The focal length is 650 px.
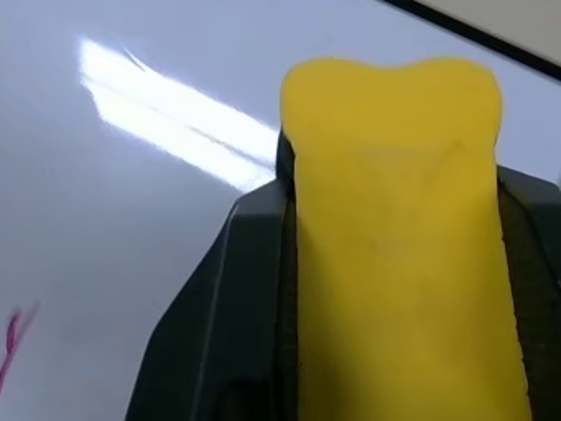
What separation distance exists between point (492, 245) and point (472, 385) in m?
0.019

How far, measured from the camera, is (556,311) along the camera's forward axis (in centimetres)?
7.1

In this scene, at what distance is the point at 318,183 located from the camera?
9.1cm

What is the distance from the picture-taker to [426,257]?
0.085 m

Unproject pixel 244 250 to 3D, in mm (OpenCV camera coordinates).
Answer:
(-4, 5, 80)

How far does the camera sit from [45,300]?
0.572 feet

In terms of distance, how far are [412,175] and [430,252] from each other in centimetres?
1.2

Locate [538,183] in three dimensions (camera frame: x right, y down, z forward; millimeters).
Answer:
(37, -4, 92)

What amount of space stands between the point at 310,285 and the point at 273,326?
0.052 feet

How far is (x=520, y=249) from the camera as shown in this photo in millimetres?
82

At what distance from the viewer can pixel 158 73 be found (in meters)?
0.176

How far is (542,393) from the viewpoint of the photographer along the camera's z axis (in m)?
0.074

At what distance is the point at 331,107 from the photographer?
9.7 cm

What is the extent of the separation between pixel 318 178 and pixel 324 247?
1.1 cm

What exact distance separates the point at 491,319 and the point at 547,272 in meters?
0.011

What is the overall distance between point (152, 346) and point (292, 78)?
0.157ft

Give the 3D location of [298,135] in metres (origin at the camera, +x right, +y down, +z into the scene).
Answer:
(0.003, -0.011, 0.095)

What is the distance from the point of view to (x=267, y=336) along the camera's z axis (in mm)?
68
